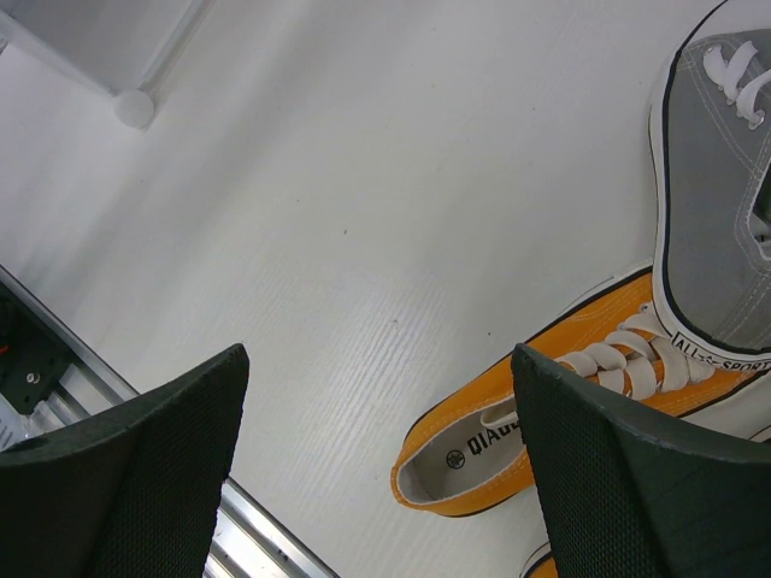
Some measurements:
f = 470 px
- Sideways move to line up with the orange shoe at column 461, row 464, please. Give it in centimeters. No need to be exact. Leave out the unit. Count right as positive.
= 5
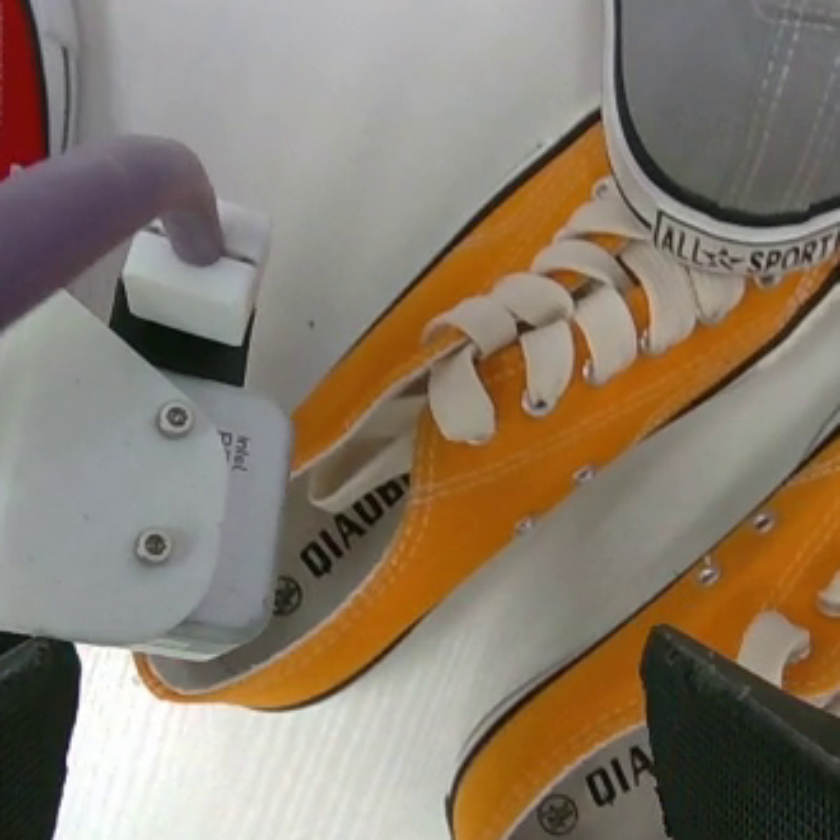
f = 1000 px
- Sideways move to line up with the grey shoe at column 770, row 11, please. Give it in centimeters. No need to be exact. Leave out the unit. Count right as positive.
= 7
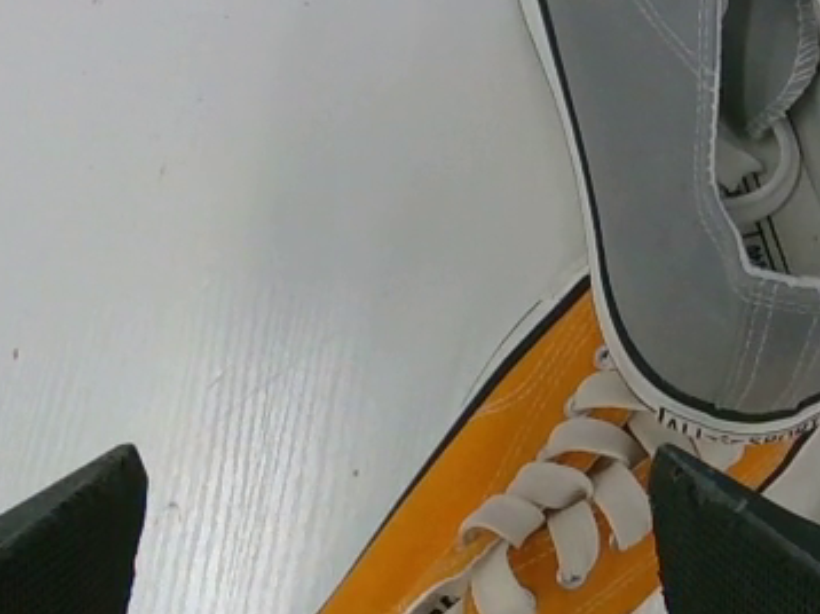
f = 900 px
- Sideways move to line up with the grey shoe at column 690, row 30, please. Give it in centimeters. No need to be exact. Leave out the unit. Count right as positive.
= 7
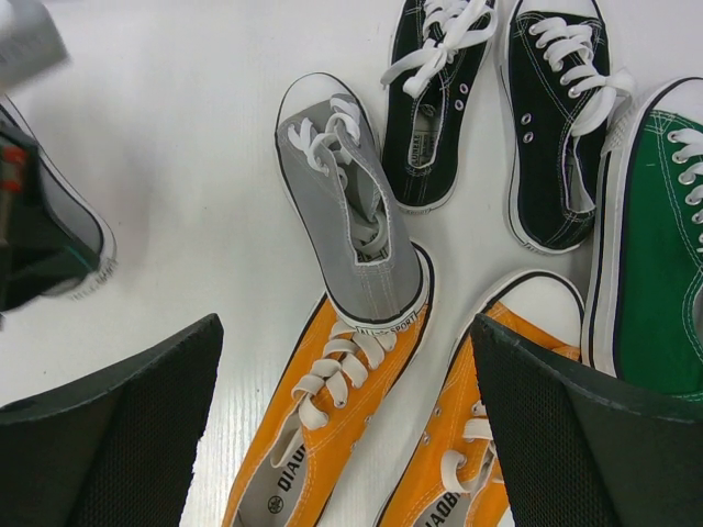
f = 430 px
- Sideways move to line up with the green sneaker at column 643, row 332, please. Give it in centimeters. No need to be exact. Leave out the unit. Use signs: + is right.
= 19
